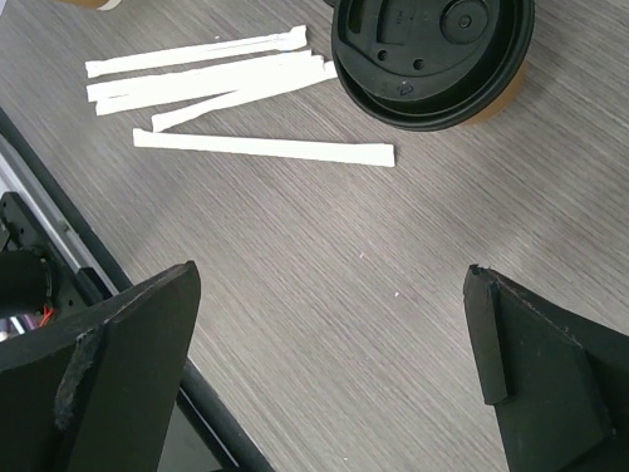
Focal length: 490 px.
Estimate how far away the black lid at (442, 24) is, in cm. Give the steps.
Real size ≈ 8.2 cm
Opposite edges: (334, 24), (532, 24)
Size in pixels = 532 − 334 = 198 px
Distance = focal length × real size / size in pixels = 490 × 8.2 / 198 = 20.3 cm
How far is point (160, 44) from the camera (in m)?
0.408
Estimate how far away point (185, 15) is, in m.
0.394
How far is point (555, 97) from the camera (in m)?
0.271
